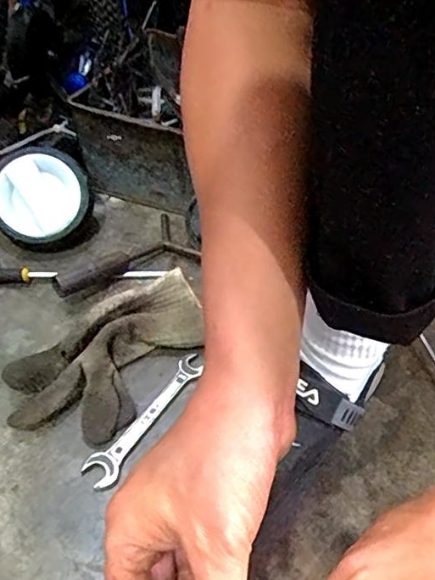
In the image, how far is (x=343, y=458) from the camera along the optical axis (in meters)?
0.43

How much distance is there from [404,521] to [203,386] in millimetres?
111

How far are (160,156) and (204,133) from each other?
0.32 metres

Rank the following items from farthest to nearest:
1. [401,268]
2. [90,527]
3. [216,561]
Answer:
[90,527], [401,268], [216,561]

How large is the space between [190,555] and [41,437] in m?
0.26

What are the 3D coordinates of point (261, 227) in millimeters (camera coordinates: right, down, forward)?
(23, -32, 272)

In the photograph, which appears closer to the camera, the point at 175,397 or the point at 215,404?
the point at 215,404

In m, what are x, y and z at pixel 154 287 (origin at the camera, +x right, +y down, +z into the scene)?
(-0.061, -0.001, 0.518)

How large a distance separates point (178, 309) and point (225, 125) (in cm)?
27.5

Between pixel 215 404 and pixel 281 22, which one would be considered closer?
pixel 215 404

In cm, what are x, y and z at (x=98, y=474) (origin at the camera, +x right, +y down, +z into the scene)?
(-9.6, 15.1, 42.0)

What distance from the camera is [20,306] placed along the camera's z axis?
0.55m

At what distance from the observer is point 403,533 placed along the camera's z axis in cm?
21.9

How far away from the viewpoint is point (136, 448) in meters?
0.44

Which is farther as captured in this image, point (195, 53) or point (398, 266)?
point (195, 53)

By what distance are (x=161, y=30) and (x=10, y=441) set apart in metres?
0.60

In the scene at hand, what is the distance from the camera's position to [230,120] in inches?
11.44

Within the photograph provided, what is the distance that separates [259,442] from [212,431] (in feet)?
0.07

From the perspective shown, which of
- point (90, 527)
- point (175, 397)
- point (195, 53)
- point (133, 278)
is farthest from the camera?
point (133, 278)

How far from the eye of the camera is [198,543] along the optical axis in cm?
21.9

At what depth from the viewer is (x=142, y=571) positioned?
0.24 m

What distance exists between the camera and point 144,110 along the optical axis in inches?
29.28

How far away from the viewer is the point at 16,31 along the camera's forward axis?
718mm
